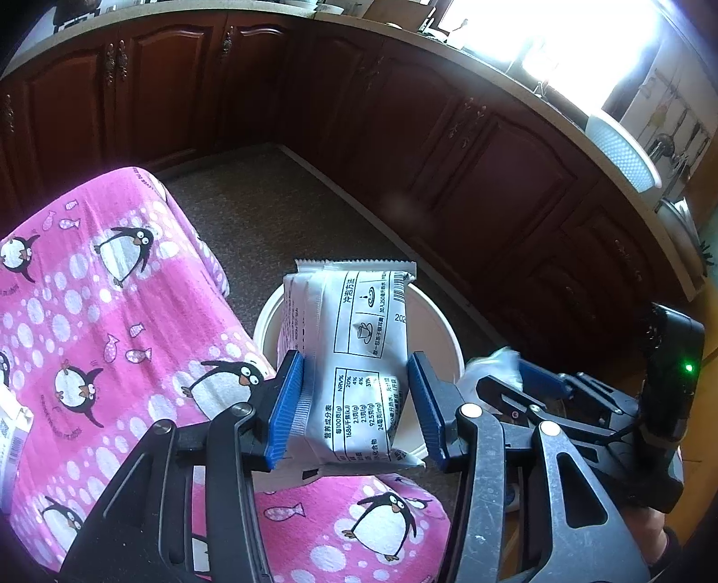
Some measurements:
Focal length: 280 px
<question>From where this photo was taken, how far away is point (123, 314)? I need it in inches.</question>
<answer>6.0 inches</answer>
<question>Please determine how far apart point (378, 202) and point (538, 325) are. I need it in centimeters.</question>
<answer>79.2 centimeters</answer>
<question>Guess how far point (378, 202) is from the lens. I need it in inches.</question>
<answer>42.9 inches</answer>
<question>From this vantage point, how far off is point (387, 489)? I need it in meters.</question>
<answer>0.162 meters</answer>
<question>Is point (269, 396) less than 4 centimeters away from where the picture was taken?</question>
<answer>no</answer>
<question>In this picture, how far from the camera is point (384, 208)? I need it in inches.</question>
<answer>42.7 inches</answer>
